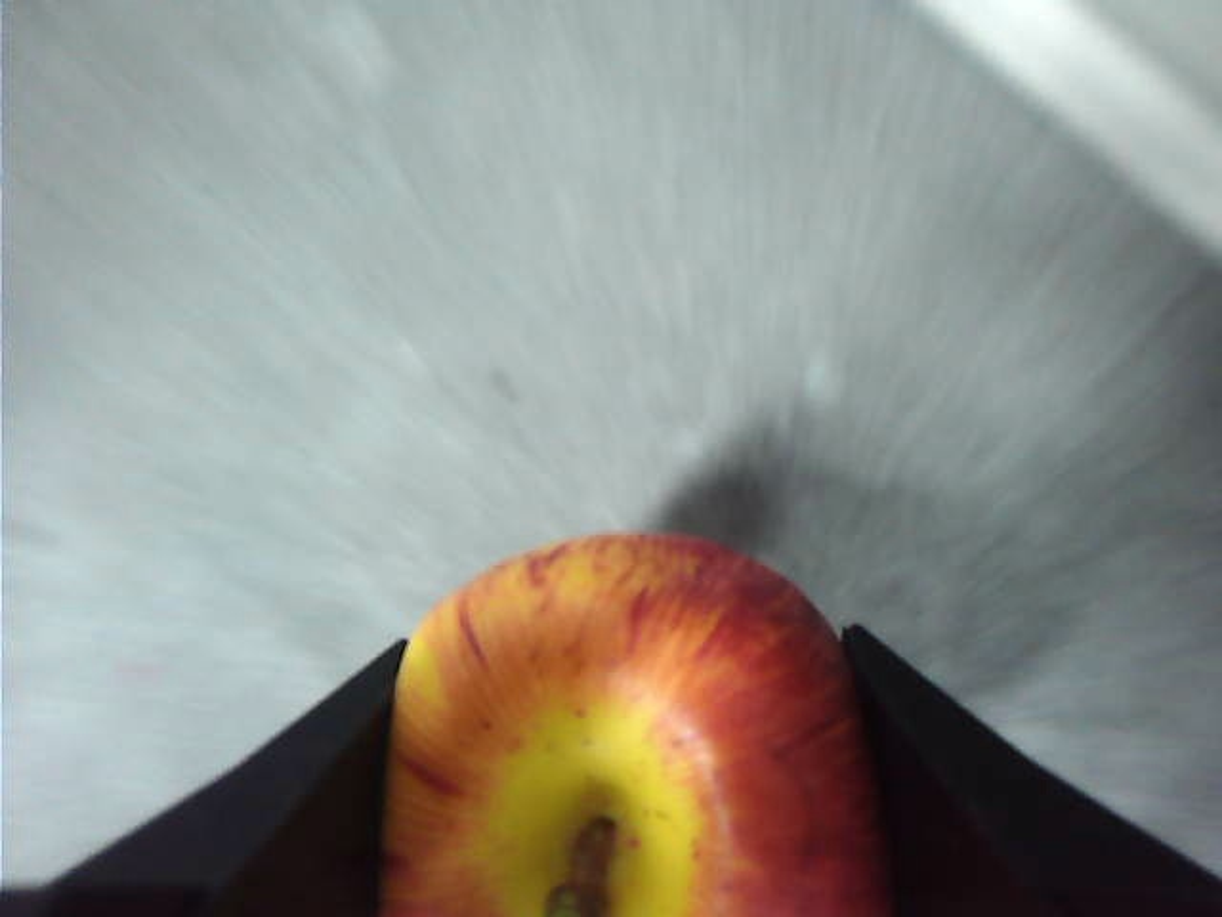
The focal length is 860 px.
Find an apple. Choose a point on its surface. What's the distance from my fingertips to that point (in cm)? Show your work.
Where the fingertips would meet: pixel (633, 662), depth ≈ 12.3 cm
Apple: pixel (631, 736), depth ≈ 8.8 cm
Forward = object depth − fingertip depth = 8.8 − 12.3 = -3.5 cm
Right of the fingertips ≈ 0.0 cm
Down from the fingertips ≈ -0.1 cm
Total distance = √(forward² + right² + down²) = √((-3.5)² + 0.0² + (-0.1)²) = 3.5 cm
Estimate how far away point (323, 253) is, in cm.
19.7
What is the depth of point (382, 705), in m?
0.10
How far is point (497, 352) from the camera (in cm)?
19.1
